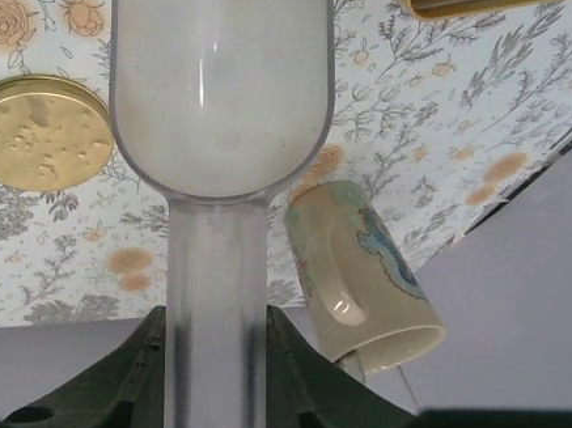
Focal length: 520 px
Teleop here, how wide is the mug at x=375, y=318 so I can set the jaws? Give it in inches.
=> 3.2 in
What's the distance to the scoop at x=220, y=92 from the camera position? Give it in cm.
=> 10.8 cm
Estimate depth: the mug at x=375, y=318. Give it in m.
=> 0.351 m
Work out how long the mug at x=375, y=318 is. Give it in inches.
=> 6.2 in
